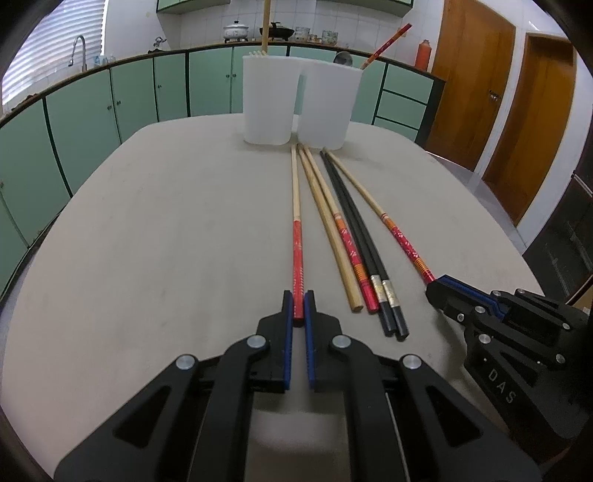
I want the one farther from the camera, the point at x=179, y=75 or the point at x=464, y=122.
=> the point at x=464, y=122
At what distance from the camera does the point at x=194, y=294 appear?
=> 126 mm
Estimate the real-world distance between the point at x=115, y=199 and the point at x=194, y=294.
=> 164 mm
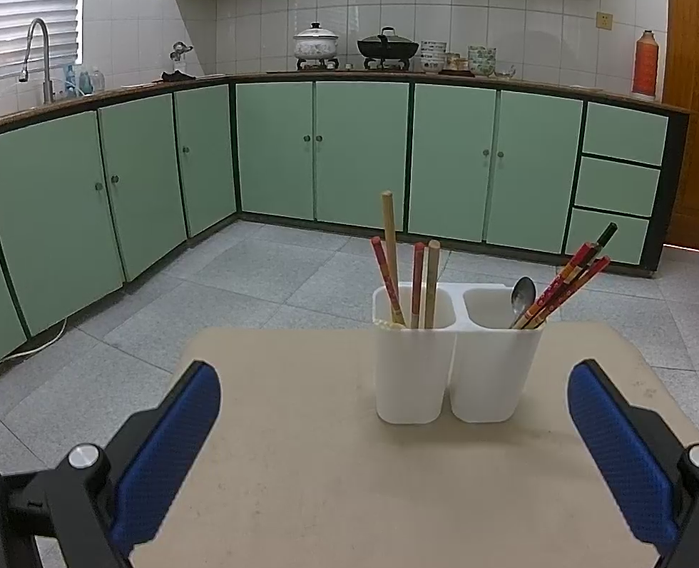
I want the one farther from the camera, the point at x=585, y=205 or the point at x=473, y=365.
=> the point at x=585, y=205
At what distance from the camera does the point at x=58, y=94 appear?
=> 1574 mm
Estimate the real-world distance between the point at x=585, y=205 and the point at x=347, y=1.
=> 1723 mm
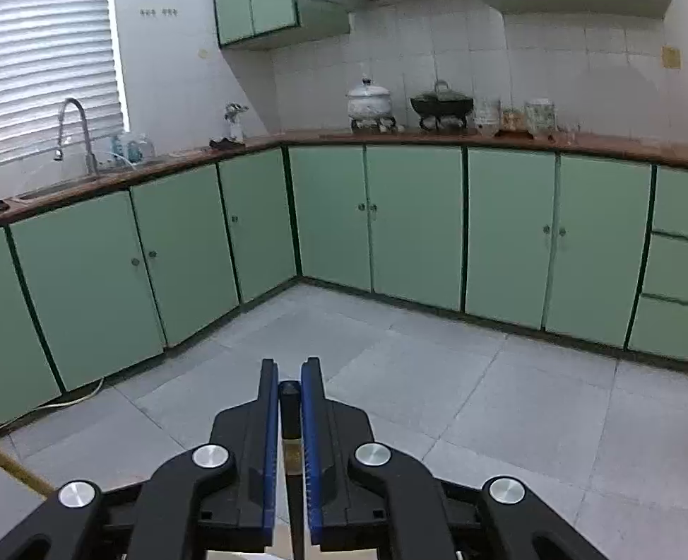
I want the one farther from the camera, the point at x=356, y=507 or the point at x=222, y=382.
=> the point at x=222, y=382
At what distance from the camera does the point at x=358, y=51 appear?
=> 2250 mm
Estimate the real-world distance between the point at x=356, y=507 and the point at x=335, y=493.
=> 5 mm
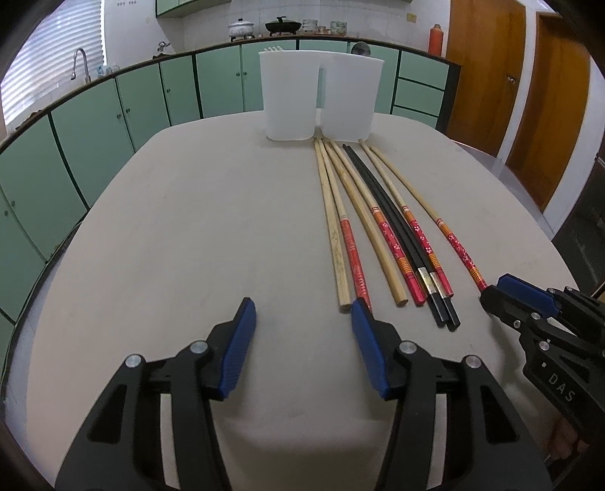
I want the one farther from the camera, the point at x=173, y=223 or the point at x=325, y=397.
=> the point at x=173, y=223
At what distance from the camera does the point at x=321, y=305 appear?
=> 129 mm
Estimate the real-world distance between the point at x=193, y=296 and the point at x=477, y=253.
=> 218 mm
